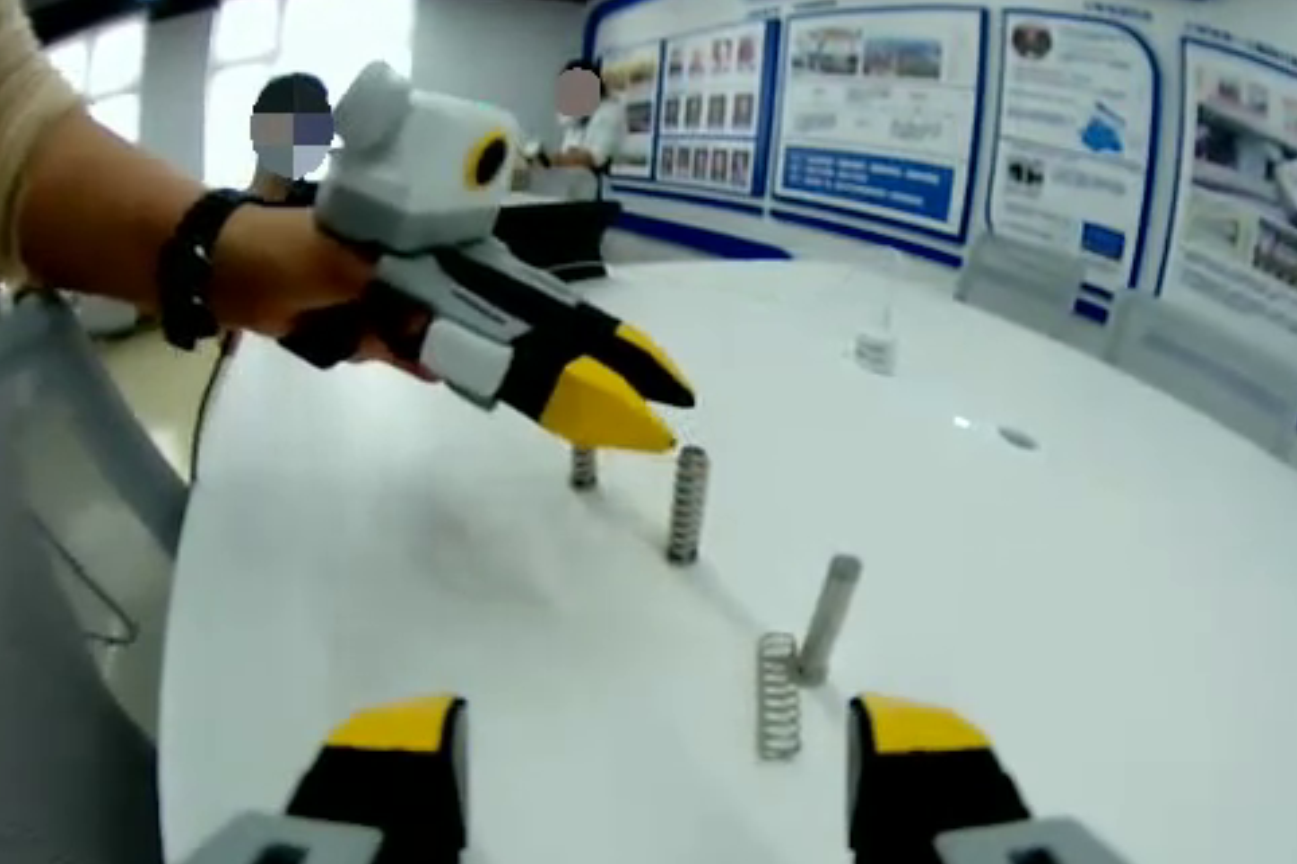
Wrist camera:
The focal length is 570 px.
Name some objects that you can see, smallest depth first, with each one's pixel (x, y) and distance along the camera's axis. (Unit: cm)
1. grey metal rod: [843, 574], 17.8 cm
2. metal spring: [779, 703], 18.8 cm
3. metal spring: [692, 461], 23.8 cm
4. metal spring: [582, 458], 30.7 cm
5. blue white wall poster: [1077, 98], 134.2 cm
6. grey chair: [1034, 289], 158.6 cm
7. blue white wall poster: [878, 106], 210.8 cm
8. blue white wall poster: [711, 117], 305.1 cm
9. blue white wall poster: [631, 76], 363.0 cm

